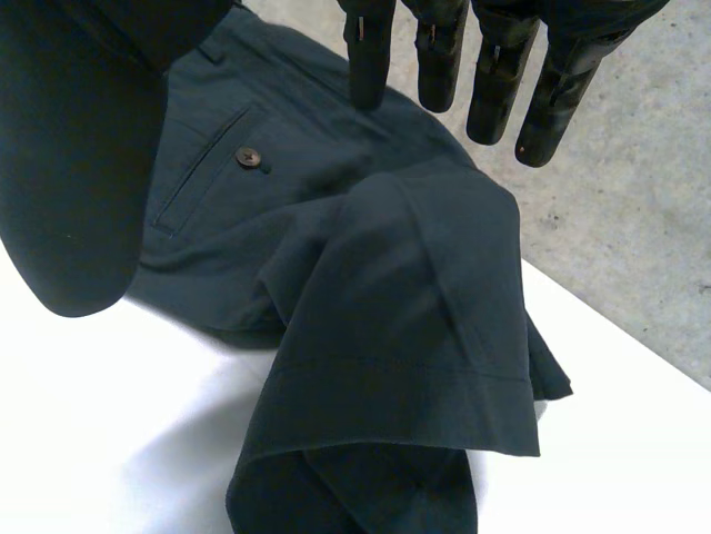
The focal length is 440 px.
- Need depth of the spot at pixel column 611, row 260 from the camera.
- approx. 0.613 meters
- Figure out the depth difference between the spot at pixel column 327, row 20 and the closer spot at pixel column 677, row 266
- approx. 0.216 meters
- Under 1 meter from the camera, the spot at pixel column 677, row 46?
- yes
